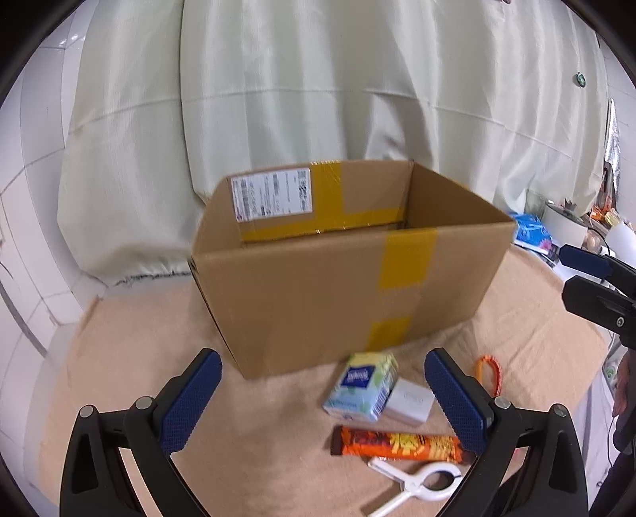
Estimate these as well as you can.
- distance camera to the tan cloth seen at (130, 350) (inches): 12
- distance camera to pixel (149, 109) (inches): 8
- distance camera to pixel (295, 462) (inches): 8
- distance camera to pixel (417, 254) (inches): 8
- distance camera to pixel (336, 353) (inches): 11
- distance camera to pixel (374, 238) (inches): 7
